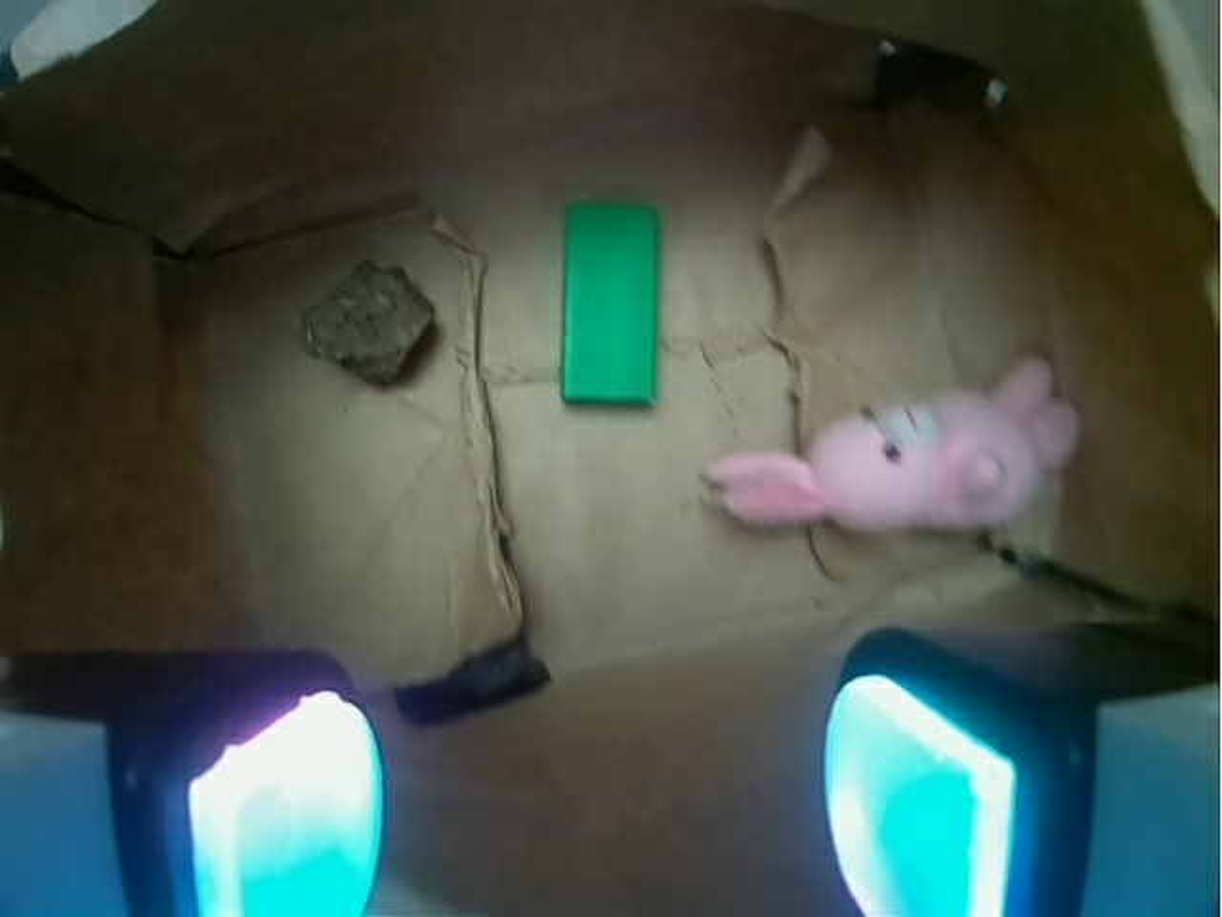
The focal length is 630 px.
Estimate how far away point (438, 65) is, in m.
0.162
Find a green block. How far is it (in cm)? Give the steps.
Location: (608, 304)
Endpoints: (608, 405), (611, 205)
Size in pixels = sqrt((611 - 608)^2 + (405 - 205)^2) = 200 px
True size ≈ 6.5 cm
Depth = focal length * true size / size in pixels = 630 * 6.5 / 200 = 20.5 cm
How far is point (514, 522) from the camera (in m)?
0.207
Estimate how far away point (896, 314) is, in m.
0.200
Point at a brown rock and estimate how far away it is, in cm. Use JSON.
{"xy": [367, 321], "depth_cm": 19.5}
